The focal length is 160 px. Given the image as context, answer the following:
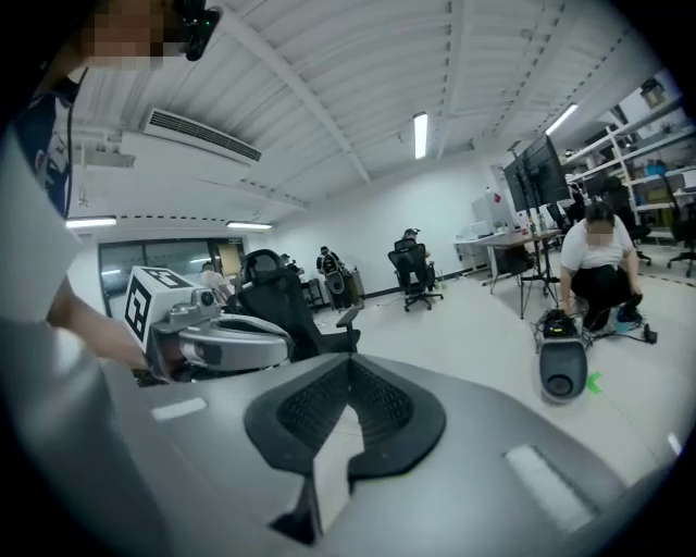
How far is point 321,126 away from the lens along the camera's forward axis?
1778 mm

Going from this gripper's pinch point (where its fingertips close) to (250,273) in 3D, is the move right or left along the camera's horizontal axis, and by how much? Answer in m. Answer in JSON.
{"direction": "left", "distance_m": 0.481}

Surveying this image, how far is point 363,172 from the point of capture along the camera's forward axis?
10.139 feet

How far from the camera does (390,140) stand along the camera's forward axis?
2.42 metres

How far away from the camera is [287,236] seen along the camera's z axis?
14.631ft

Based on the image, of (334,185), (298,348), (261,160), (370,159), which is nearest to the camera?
(298,348)

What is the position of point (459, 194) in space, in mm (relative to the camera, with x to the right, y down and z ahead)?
(2298, -1693, 2965)

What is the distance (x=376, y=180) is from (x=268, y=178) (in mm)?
2353

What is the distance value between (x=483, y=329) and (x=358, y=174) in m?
3.65

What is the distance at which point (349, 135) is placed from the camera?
2095mm

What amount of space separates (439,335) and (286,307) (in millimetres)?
1464

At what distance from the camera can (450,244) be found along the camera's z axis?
10.542 feet

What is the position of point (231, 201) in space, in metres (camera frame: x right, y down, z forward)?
(-2.427, -1.427, 2.702)

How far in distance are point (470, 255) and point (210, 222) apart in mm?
5784

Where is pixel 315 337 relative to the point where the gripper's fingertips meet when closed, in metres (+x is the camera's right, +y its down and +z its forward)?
(-0.174, 0.270, 0.669)

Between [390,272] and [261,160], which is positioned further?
[390,272]

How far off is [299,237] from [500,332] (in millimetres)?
4495

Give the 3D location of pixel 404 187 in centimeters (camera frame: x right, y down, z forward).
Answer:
(115.4, -190.9, 334.5)

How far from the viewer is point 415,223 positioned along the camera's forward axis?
3.39 m

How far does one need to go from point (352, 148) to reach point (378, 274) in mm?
2662

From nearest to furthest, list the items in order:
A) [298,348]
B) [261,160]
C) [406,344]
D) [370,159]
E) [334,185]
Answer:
[298,348]
[406,344]
[261,160]
[370,159]
[334,185]

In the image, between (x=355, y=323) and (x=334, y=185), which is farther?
(x=334, y=185)

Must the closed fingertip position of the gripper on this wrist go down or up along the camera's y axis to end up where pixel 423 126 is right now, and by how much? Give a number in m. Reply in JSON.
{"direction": "up", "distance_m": 1.998}

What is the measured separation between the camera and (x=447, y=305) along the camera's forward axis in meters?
2.10

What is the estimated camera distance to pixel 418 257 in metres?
2.03

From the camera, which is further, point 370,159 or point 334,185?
point 334,185

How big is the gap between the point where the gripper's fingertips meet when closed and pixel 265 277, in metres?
0.70
